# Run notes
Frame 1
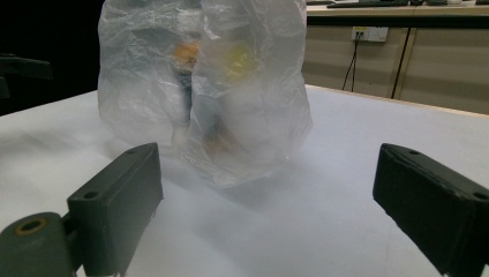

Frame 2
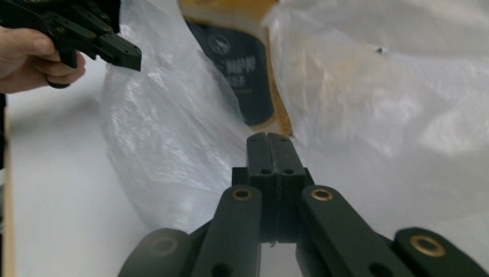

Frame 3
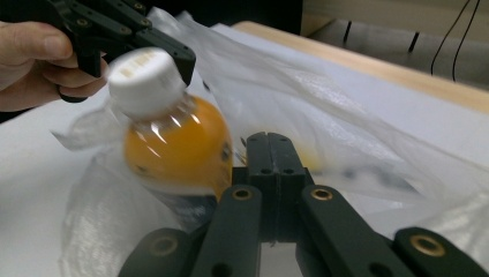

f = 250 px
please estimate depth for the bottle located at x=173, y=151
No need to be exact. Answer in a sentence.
I'd say 12 cm.
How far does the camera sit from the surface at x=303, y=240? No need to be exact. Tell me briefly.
About 7 cm from the camera.
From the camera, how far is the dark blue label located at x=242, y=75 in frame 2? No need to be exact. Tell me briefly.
Close to 16 cm.
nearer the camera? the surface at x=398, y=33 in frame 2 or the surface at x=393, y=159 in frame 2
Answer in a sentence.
The surface at x=393, y=159 in frame 2 is closer to the camera.
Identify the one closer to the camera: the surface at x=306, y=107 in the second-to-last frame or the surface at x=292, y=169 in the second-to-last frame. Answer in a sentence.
The surface at x=292, y=169 in the second-to-last frame is closer to the camera.
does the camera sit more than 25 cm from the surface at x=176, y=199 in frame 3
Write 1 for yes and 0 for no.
0
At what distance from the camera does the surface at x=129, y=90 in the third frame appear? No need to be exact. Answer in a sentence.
The camera is 10 cm from the surface at x=129, y=90 in the third frame.
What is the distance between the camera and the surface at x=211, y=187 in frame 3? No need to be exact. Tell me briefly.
Close to 12 cm.
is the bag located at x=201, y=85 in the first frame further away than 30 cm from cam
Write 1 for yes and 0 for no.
0
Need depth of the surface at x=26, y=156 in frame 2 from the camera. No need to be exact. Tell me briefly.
About 28 cm.
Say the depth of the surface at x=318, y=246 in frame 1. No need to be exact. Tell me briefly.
Maybe 20 cm.
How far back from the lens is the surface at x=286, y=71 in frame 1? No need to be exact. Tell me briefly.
Estimated at 19 cm.
